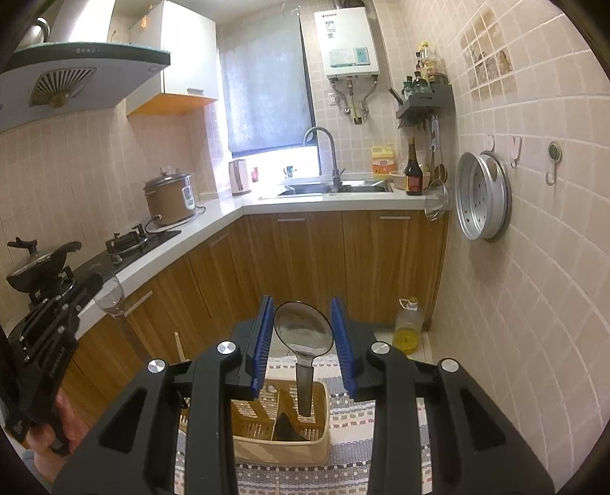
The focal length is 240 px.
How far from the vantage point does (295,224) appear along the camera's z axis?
1.17 metres

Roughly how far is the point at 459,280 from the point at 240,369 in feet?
3.25

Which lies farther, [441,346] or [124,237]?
[441,346]

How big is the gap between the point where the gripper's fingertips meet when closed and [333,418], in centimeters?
27.1

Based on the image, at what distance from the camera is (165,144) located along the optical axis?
1265 millimetres

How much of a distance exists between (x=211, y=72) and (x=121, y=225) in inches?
43.75

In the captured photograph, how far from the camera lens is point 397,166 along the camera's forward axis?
53.76 inches

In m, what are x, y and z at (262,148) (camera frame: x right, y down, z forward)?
(-0.310, -0.735, 1.608)

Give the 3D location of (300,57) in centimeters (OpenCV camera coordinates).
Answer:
(-3.0, -133.6, 124.5)

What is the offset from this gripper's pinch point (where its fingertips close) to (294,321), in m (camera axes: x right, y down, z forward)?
(-0.006, 0.005, -0.002)

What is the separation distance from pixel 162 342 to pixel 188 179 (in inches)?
32.62

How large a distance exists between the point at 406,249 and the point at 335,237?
36.1cm

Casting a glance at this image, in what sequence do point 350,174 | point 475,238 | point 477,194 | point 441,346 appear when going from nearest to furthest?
point 475,238 < point 477,194 < point 441,346 < point 350,174

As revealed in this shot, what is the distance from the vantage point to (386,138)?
136.3 centimetres

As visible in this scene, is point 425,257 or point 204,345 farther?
point 425,257

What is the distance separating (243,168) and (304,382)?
1531 millimetres

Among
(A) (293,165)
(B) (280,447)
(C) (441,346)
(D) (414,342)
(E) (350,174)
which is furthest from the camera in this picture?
(A) (293,165)

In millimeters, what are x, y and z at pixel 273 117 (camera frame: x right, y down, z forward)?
(-219, -933, 1493)

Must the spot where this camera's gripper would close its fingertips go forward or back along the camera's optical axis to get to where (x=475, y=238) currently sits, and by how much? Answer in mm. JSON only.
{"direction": "forward", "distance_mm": 411}

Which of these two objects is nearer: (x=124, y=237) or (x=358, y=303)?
(x=124, y=237)

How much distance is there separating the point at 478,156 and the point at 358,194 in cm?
67.4

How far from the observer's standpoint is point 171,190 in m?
1.01

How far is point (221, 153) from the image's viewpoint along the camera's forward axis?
1.58 m

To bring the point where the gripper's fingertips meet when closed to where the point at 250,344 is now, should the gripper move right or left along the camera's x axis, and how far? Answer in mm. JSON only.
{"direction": "left", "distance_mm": 21}

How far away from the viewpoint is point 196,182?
62.04 inches

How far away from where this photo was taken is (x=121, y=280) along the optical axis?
54.4cm

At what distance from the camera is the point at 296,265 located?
1277mm
